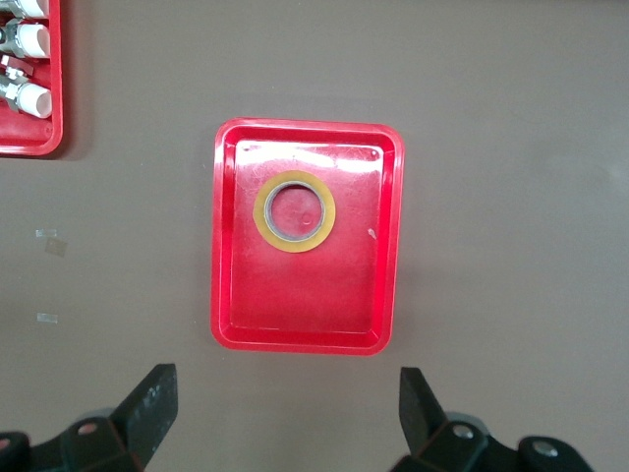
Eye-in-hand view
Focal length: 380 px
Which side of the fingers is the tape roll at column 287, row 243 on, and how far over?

Left 2.6 centimeters

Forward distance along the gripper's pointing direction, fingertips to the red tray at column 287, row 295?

Approximately 41.0 centimeters

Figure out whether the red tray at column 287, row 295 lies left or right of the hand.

Left

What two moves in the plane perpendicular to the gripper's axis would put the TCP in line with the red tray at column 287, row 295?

Left 3.0 centimeters, then down 7.6 centimeters

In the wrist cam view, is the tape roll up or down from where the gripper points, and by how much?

Up 1.0 centimeters

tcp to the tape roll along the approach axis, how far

Approximately 36.3 centimeters

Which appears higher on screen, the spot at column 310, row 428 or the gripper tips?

The gripper tips

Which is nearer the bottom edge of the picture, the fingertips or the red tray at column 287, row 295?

The fingertips

